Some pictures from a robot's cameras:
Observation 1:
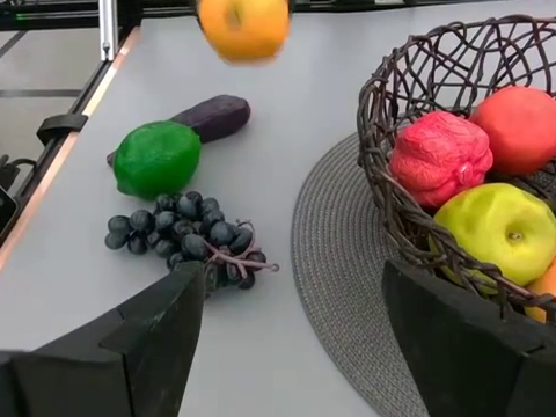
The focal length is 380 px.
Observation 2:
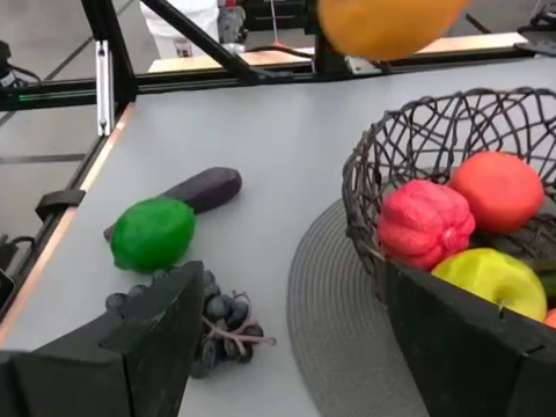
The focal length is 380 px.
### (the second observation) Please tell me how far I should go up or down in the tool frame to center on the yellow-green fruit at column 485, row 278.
It's 7.1 cm down.

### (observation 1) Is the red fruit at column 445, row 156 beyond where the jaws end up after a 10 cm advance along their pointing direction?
Yep.

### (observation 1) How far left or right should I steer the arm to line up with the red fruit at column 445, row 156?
About 12.8 cm right.

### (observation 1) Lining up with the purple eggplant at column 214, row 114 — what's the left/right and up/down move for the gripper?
Move 5.5 cm left and 1.1 cm up to align with the purple eggplant at column 214, row 114.

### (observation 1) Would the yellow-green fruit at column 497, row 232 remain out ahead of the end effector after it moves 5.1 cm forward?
Yep.

